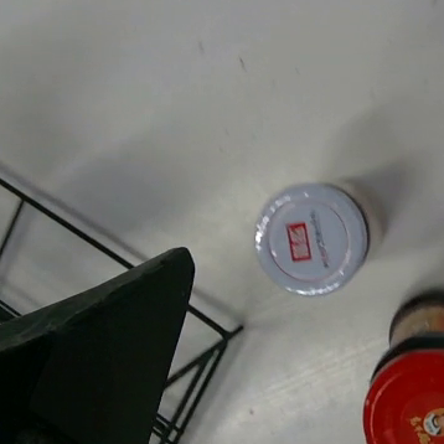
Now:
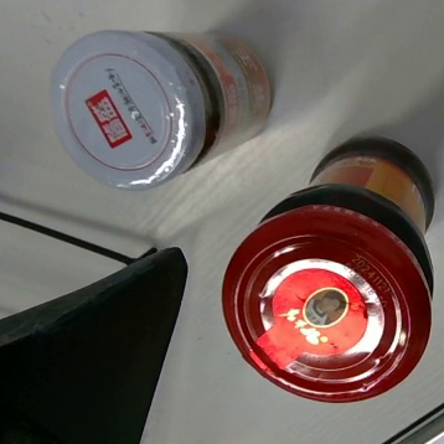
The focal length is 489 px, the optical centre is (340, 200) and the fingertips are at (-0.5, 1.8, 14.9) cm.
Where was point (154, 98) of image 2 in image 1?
[337, 238]
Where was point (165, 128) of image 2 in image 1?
[339, 260]
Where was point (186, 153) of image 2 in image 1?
[345, 279]
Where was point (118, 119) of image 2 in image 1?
[306, 244]
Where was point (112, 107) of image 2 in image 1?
[304, 235]
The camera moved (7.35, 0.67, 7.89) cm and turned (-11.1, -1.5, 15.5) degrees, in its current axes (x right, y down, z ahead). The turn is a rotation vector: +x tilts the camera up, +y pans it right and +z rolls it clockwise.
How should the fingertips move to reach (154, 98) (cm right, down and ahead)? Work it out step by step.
Same point in image 1: (337, 238)
Lens distortion: small
Without the rotation = (337, 238) rotated by (11.1, 1.5, -15.5) degrees = (347, 142)
Parallax in x = 347 - 154 = 193 px
Pixels from centre = 347 - 340 = 7 px
Depth = (focal length * move right - pixels from centre * move ahead) / parallax = (489 * 7.35 - 7 * 7.89) / 193 = (3594.15 - 55.23) / 193 = 3538.92 / 193 = 18.3 cm
Right of the camera = (x - centre x) * depth / focal length = (154 - 340) * 18.3 / 489 = -7.0 cm
Down from the camera = (y - centre y) * depth / focal length = (98 - 200) * 18.3 / 489 = -3.8 cm
Offset = (right, down, depth) - fingertips = (-7.0, -3.8, 18.3) - (-0.5, 1.8, 14.9) = (-6.5, -5.6, 3.4) cm
If I closed now, would that point be between the fingertips? no
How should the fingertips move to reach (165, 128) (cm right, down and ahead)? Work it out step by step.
Same point in image 1: (339, 260)
Lens distortion: small
Without the rotation = (339, 260) rotated by (11.1, 1.5, -15.5) degrees = (355, 162)
Parallax in x = 355 - 165 = 190 px
Pixels from centre = 355 - 340 = 15 px
Depth = (focal length * move right - pixels from centre * move ahead) / parallax = (489 * 7.35 - 15 * 7.89) / 190 = (3594.15 - 118.35) / 190 = 3475.8 / 190 = 18.3 cm
Right of the camera = (x - centre x) * depth / focal length = (165 - 340) * 18.3 / 489 = -6.5 cm
Down from the camera = (y - centre y) * depth / focal length = (128 - 200) * 18.3 / 489 = -2.7 cm
Offset = (right, down, depth) - fingertips = (-6.5, -2.7, 18.3) - (-0.5, 1.8, 14.9) = (-6.0, -4.5, 3.4) cm
If I closed now, would that point be between the fingertips? no
